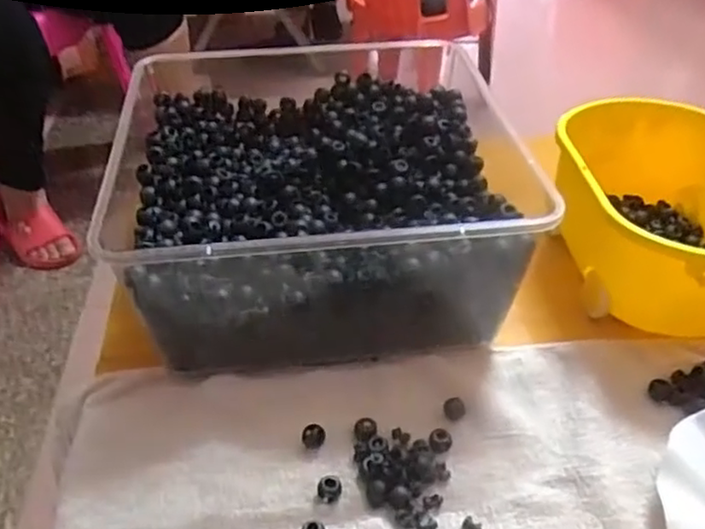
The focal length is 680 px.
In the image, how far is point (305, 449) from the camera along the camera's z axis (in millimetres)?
464

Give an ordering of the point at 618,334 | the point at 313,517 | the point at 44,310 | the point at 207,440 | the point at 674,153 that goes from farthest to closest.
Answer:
the point at 44,310 → the point at 674,153 → the point at 618,334 → the point at 207,440 → the point at 313,517

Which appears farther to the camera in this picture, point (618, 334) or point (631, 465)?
point (618, 334)

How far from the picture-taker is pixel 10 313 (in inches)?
51.03

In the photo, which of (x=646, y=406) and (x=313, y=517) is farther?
(x=646, y=406)

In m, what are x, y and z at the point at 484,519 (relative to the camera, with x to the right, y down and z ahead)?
(0.083, 0.160, 0.424)

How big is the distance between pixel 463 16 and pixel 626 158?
1.02m

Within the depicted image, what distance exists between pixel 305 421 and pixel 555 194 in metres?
0.23

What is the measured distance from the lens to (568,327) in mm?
588

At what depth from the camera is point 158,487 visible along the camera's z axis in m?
0.45

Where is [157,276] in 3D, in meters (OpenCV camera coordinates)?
(-0.127, 0.008, 0.442)

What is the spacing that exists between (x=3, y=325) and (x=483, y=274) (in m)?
1.10

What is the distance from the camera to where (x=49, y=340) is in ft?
4.11

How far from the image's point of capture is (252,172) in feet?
1.87

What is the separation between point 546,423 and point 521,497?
6.5 cm

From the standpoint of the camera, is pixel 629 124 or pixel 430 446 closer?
pixel 430 446

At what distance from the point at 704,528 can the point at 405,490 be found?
18.1 cm

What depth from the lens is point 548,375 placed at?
51.2cm

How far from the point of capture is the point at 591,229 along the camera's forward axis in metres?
0.54

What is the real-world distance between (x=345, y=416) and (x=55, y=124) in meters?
1.15

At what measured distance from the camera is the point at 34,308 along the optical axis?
1.30 metres

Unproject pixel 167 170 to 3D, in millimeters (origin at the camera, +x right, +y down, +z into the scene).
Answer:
(-152, -78, 560)

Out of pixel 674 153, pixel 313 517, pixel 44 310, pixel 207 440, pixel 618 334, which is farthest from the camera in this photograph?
pixel 44 310
